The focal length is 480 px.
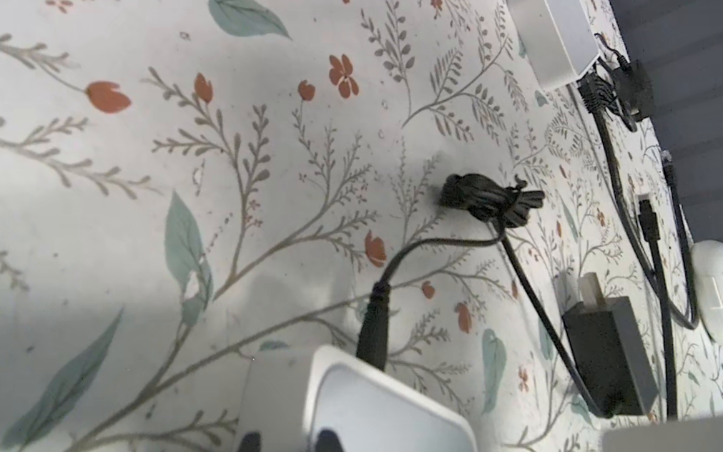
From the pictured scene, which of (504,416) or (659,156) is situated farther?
(659,156)

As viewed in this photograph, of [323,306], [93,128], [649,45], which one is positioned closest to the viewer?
[93,128]

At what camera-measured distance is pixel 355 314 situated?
0.15 meters

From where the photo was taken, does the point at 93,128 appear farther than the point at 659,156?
No

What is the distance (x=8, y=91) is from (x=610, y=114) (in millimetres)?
510

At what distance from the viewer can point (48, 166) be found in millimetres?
89

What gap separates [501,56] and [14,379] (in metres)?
0.30

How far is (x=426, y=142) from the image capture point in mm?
211

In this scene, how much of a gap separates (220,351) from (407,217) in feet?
0.31

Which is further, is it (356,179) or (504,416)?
(504,416)

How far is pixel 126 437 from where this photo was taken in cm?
9.3

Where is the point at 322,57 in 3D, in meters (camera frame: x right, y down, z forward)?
(-0.015, -0.056, 0.168)

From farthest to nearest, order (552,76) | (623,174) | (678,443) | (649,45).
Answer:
1. (649,45)
2. (623,174)
3. (552,76)
4. (678,443)

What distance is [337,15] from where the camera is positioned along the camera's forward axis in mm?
180

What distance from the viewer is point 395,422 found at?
12.2 centimetres

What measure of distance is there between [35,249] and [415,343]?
0.12 meters

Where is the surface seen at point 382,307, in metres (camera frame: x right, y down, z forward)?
(0.005, 0.021, 0.142)

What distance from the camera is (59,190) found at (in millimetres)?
90

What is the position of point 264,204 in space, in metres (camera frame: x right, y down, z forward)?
(-0.028, -0.006, 0.133)

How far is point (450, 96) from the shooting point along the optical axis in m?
0.24

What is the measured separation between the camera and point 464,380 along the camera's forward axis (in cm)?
19.3

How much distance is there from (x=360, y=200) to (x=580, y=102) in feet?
1.07

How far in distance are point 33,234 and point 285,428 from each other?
62mm
